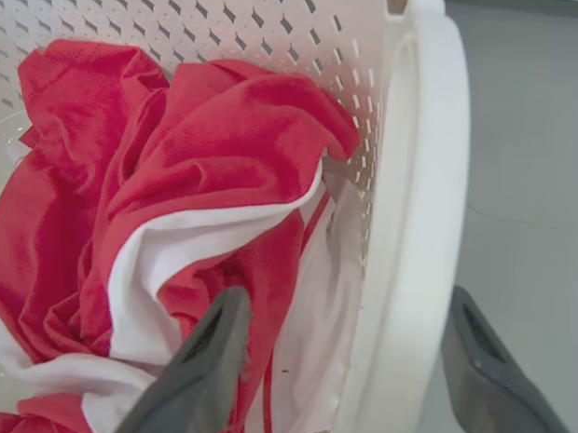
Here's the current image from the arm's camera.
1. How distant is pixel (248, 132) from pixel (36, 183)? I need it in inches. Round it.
~4 inches
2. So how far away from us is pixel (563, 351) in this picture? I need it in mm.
~219 millimetres
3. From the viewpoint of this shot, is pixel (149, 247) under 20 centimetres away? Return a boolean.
true
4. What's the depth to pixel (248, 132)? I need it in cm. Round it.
~15 centimetres
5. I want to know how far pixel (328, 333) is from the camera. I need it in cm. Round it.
~18 centimetres
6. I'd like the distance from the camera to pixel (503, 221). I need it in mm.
~238 millimetres
